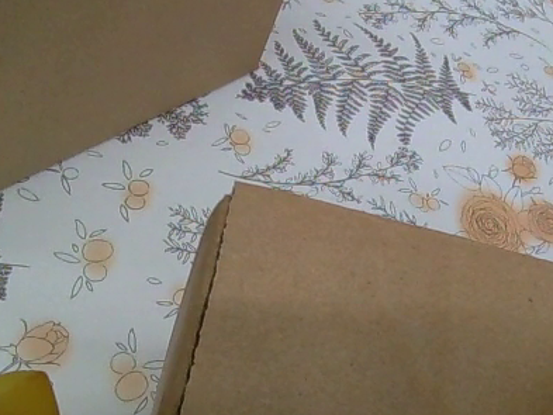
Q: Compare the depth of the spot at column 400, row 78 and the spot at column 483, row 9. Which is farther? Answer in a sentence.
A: Comparing the spot at column 483, row 9 and the spot at column 400, row 78, the more distant object is the spot at column 483, row 9.
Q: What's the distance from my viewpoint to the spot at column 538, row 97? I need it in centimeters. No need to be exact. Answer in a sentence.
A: Looking through the camera, the spot at column 538, row 97 is about 38 centimetres away.
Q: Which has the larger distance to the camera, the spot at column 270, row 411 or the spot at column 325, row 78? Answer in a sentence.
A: Comparing the spot at column 270, row 411 with the spot at column 325, row 78, the object at greater depth is the spot at column 325, row 78.
